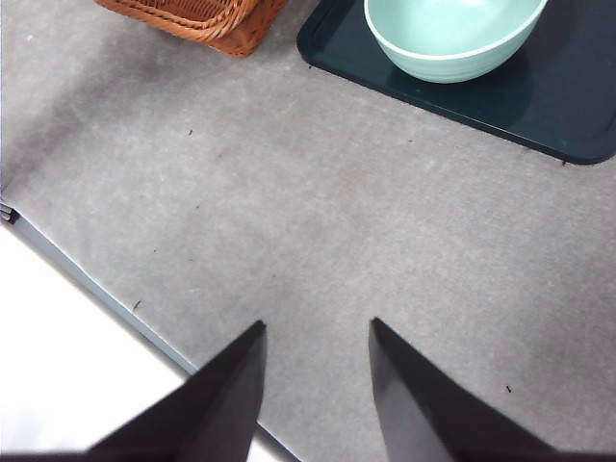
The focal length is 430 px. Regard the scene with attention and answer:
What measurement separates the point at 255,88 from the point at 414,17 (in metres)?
0.145

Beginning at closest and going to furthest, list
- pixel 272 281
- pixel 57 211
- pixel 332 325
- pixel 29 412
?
pixel 332 325 < pixel 272 281 < pixel 29 412 < pixel 57 211

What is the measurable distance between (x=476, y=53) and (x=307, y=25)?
0.178 metres

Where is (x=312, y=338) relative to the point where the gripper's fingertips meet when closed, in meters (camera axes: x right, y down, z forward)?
(-0.003, 0.045, 0.174)

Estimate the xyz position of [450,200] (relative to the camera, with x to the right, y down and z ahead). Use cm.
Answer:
(9.4, -2.0, 30.1)

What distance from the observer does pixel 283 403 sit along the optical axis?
0.288 metres

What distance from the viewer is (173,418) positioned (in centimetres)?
7.5

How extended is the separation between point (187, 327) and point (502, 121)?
0.274 m

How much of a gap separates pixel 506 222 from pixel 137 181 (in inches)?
12.15

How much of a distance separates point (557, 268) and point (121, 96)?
41.5 centimetres

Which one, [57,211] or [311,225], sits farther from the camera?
[57,211]

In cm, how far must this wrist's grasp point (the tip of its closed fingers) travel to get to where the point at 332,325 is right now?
17.6

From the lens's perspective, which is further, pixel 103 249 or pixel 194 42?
pixel 194 42

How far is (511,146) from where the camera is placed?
0.990ft

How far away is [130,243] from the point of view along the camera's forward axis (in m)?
0.372

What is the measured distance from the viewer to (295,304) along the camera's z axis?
1.012 ft

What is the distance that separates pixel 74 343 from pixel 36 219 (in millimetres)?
138

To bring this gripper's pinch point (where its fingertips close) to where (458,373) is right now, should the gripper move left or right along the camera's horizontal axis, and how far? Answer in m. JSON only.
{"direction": "right", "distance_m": 0.085}

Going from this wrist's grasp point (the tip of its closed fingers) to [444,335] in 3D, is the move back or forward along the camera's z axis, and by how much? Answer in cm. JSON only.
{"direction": "forward", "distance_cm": 15.0}

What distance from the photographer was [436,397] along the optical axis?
8.0cm

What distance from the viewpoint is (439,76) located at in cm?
29.5

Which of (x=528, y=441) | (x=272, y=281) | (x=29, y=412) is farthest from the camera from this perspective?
(x=29, y=412)

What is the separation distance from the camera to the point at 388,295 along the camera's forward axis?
0.957 feet

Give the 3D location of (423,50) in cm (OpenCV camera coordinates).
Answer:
(8.5, -14.0, 34.1)

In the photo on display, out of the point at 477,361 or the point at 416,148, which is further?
the point at 416,148

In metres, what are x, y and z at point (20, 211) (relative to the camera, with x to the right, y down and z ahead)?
(-0.287, -0.018, 0.425)

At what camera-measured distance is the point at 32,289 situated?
0.387 m
